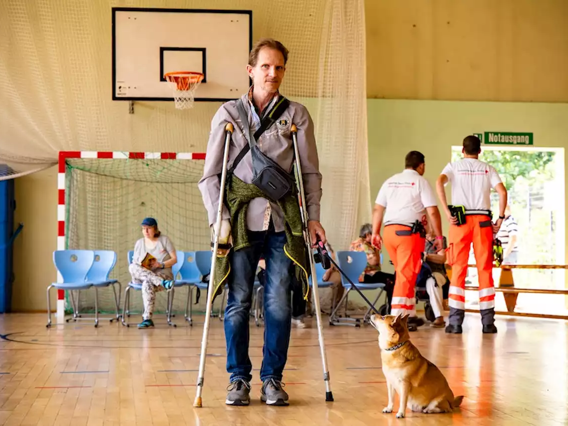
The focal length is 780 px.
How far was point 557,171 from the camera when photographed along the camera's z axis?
11.3 m

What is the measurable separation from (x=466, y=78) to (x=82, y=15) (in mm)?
5442

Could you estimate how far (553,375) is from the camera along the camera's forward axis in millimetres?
4730

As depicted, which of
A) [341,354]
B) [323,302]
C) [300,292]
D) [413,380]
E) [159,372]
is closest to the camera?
[413,380]

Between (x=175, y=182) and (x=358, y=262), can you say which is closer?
(x=358, y=262)

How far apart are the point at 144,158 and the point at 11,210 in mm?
2046

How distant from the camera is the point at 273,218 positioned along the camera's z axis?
3.70m

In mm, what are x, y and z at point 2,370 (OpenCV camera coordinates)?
(-1813, 1015, 5021)

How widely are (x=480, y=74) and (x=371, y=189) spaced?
240 cm

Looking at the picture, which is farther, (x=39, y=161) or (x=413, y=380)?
(x=39, y=161)

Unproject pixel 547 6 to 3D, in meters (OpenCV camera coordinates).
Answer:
(3.90, -3.05, 11.46)

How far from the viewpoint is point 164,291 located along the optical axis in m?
10.4

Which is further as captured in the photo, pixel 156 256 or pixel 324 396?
pixel 156 256

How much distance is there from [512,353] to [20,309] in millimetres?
6910

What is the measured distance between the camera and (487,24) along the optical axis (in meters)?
11.3

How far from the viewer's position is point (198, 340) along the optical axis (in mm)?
7022

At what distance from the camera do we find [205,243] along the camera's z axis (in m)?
10.5

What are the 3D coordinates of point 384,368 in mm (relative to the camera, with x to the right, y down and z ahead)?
(458, 709, 3542)

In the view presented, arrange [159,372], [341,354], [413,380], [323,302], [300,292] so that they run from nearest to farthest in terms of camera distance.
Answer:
1. [413,380]
2. [159,372]
3. [341,354]
4. [300,292]
5. [323,302]

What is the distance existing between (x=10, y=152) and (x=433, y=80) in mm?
5882

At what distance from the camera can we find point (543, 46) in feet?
37.5

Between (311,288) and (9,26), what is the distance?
7.31 meters

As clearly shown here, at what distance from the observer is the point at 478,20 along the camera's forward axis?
1129 cm
